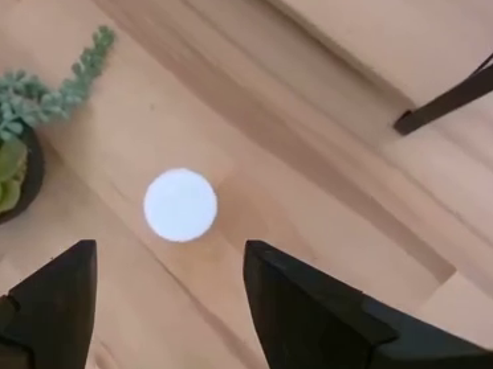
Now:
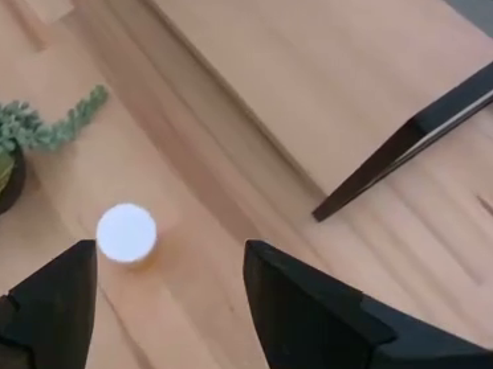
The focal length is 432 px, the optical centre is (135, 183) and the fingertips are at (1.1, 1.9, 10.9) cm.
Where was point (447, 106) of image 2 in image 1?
out of view
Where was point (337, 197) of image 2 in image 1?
[431, 109]
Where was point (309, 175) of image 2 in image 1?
[399, 90]
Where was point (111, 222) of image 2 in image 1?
[159, 194]
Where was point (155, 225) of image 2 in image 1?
[214, 191]
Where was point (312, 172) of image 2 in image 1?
[403, 88]
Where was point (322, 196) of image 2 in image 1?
[409, 106]
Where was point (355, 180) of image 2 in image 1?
[459, 93]
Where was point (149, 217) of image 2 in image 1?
[202, 180]
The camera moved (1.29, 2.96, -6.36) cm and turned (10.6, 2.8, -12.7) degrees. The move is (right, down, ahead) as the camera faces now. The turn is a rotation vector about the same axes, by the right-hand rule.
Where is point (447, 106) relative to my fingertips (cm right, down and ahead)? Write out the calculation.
Match in image 1: out of view, so can't triangulate
Estimated depth ~ 20.0 cm
Right of the camera ~ 14.6 cm
Down from the camera ~ -3.6 cm
From the fingertips = (right, down, depth) - fingertips = (14.6, -3.6, 20.0) - (1.1, 1.9, 10.9) = (13.5, -5.5, 9.1) cm
Would closing now pinch that exact spot? no
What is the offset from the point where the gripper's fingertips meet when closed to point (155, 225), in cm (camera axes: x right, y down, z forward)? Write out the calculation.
Match in image 1: (214, 191)
Lens distortion: small
Without the rotation = (214, 191) rotated by (-10.6, -2.8, 12.7) degrees = (181, 286)
Disparity in y = 286 - 225 = 61 px
Pixels from centre = 286 - 183 = 103 px
Depth = (focal length * move down - pixels from centre * move ahead) / disparity = (432 * 2.96 - 103 * (-6.36)) / 61 = (1278.72 - (-655.08)) / 61 = 1933.8 / 61 = 31.7 cm
Right of the camera = (x - centre x) * depth / focal length = (155 - 135) * 31.7 / 432 = 1.5 cm
Down from the camera = (y - centre y) * depth / focal length = (225 - 183) * 31.7 / 432 = 3.1 cm
From the fingertips = (right, down, depth) - fingertips = (1.5, 3.1, 31.7) - (1.1, 1.9, 10.9) = (0.4, 1.2, 20.8) cm
Would closing now pinch that exact spot? no
